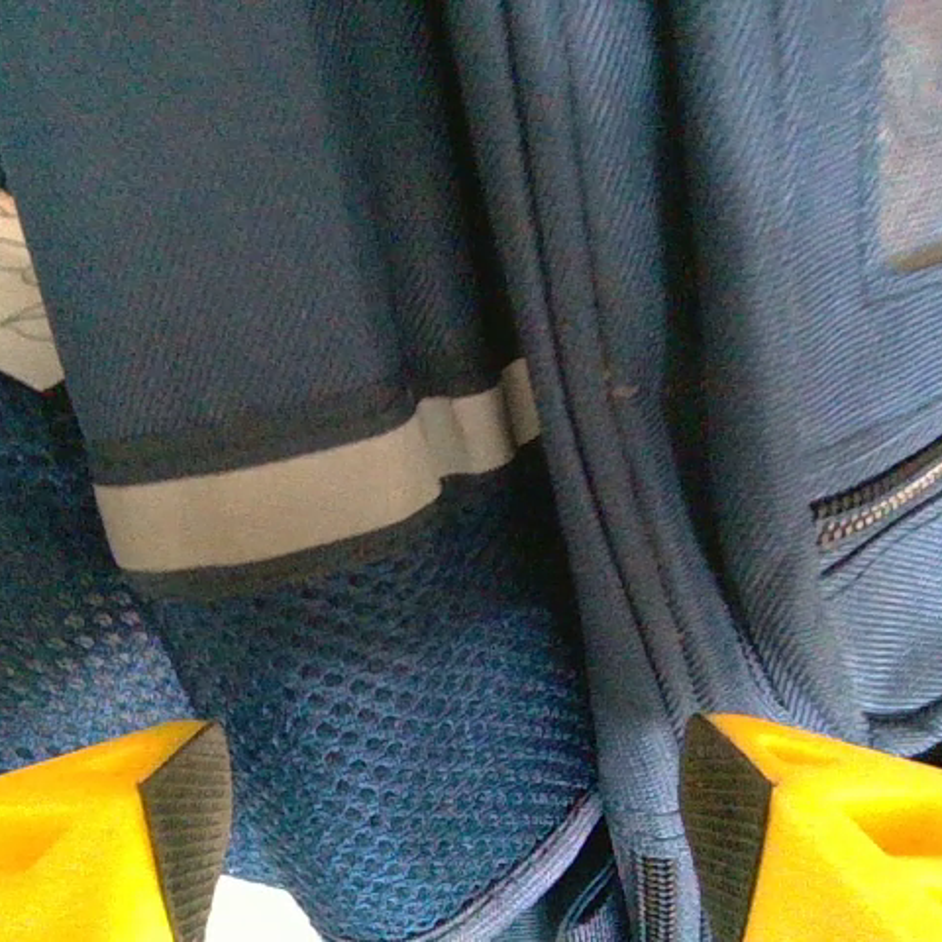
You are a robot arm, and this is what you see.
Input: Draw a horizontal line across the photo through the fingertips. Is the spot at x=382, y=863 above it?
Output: nope
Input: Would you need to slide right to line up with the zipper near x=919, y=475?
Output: yep
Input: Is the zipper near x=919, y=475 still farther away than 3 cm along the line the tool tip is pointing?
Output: yep
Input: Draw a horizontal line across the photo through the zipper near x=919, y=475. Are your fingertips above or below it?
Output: below
